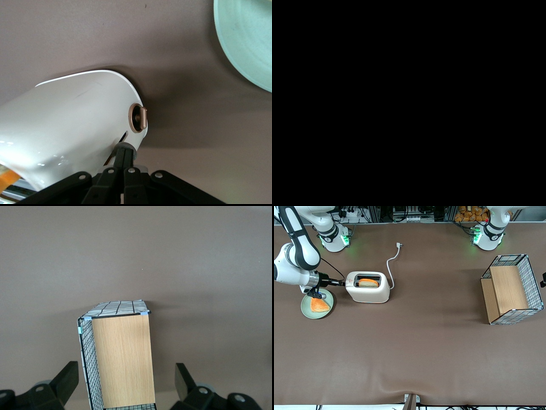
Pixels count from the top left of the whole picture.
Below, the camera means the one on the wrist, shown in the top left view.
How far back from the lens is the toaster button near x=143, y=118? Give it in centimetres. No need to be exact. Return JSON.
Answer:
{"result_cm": 22}
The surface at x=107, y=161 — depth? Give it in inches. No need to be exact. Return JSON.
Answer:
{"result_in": 6}
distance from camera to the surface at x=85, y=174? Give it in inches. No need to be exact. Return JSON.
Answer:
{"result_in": 4}
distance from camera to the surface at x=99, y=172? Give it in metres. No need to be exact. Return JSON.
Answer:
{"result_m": 0.12}
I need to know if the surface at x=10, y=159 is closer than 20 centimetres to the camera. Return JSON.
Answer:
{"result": true}
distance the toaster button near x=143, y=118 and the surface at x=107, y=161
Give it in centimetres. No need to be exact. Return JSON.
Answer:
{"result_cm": 8}
